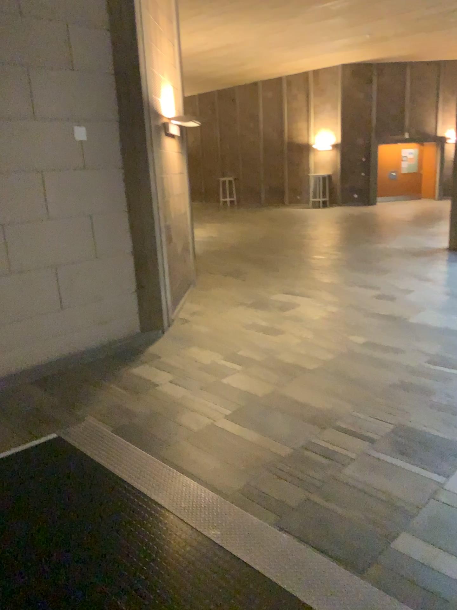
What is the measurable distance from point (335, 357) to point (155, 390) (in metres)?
1.55

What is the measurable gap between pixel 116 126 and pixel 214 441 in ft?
10.0

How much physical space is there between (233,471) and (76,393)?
1.64 m

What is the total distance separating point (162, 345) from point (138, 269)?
82cm

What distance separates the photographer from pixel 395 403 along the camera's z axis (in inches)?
136

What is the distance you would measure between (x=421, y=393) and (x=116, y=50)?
3823 mm

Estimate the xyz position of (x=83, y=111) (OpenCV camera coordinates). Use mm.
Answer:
(-1249, -1612, 4375)

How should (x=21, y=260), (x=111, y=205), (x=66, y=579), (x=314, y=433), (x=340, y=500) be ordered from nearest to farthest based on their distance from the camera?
(x=66, y=579) → (x=340, y=500) → (x=314, y=433) → (x=21, y=260) → (x=111, y=205)

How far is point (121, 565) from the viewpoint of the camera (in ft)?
6.85

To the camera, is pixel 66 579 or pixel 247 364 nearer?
pixel 66 579

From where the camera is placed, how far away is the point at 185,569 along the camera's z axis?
2057 millimetres

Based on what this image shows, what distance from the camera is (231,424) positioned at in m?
3.27

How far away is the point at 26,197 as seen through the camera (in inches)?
162

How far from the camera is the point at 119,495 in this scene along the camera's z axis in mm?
2551

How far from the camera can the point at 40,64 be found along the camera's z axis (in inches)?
159

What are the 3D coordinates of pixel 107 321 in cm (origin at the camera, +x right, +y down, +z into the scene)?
(-116, 23, 488)

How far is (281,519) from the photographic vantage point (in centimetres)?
235

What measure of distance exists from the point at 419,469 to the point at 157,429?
1.57 metres

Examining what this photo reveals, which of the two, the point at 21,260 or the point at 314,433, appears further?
the point at 21,260

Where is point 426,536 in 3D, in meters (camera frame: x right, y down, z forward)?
(0.87, 1.04, 2.21)

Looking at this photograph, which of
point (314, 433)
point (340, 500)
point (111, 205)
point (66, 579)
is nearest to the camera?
point (66, 579)

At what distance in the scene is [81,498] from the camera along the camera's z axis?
8.31 ft

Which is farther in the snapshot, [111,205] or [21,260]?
[111,205]
